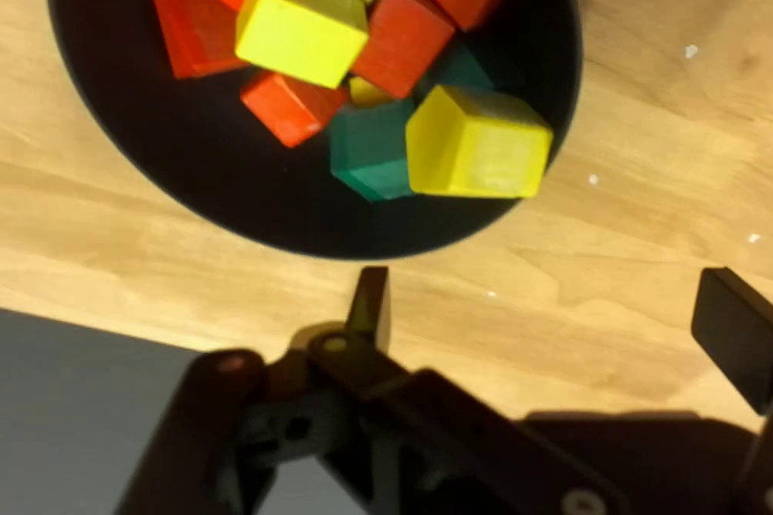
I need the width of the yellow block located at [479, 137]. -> Just about 5.3 cm.
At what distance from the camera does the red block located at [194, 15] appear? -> About 19.9 cm from the camera.
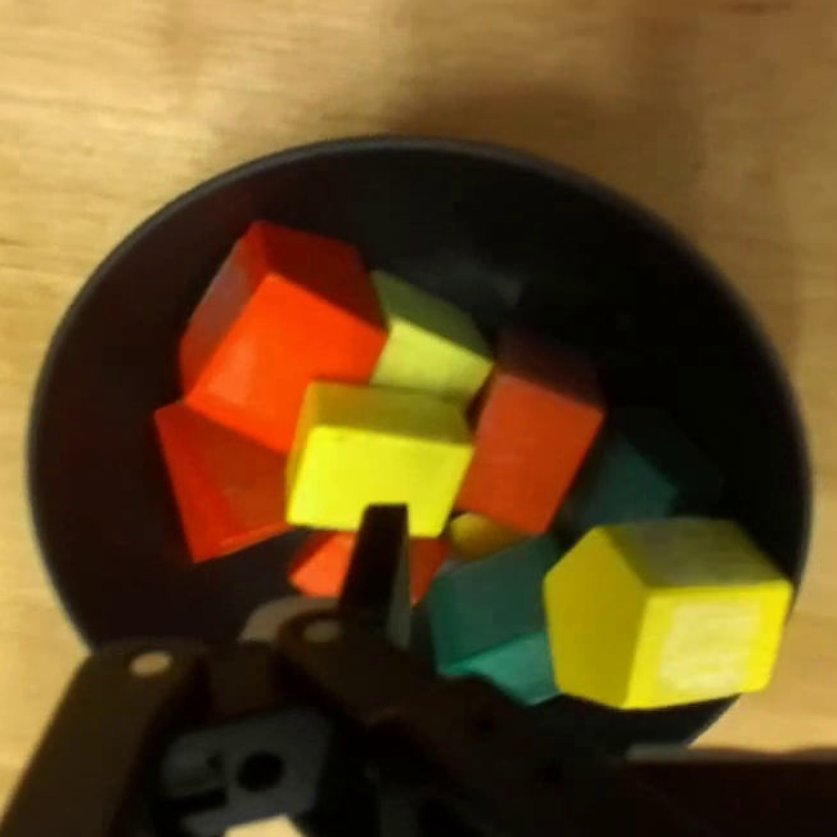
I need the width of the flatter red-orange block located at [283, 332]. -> Just about 4.4 cm.
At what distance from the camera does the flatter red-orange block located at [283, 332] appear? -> About 20.8 cm from the camera.
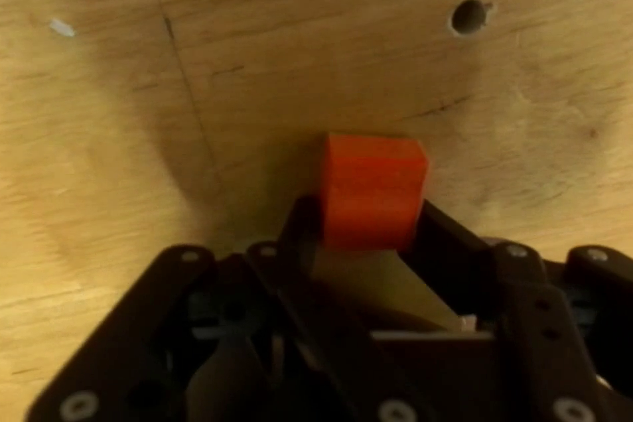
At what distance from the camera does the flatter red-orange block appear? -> About 13.4 cm from the camera.
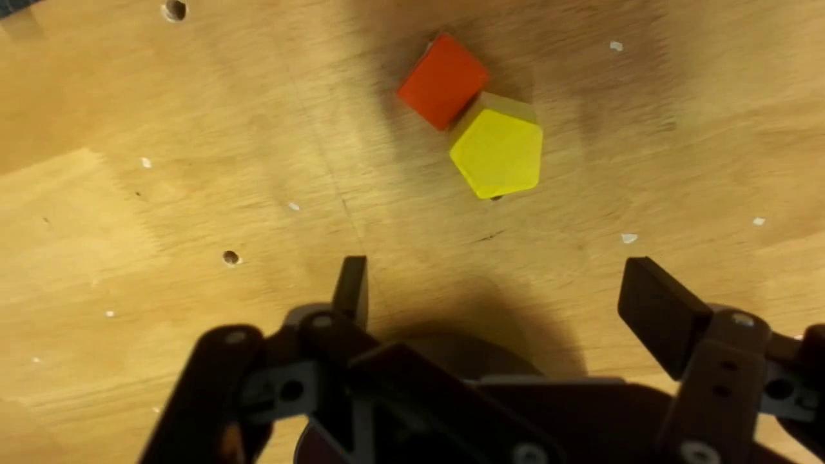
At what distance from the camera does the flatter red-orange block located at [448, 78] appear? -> About 20.5 cm from the camera.
